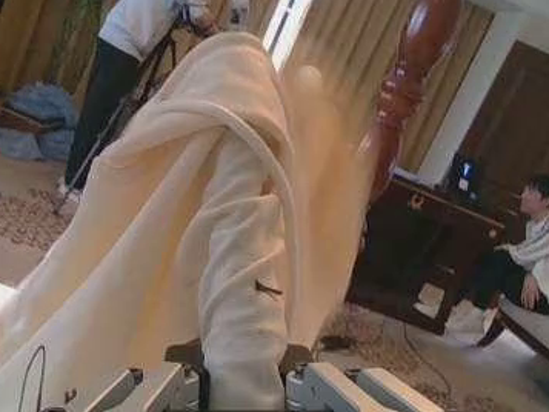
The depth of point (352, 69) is 17 ft.
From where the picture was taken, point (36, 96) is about 13 ft away.
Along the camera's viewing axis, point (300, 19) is 16 ft out.
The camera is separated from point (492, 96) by 16 ft.
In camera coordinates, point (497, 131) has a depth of 16 ft.
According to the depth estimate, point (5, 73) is 16 ft from the camera.
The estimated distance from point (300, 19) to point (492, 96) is 5 ft.
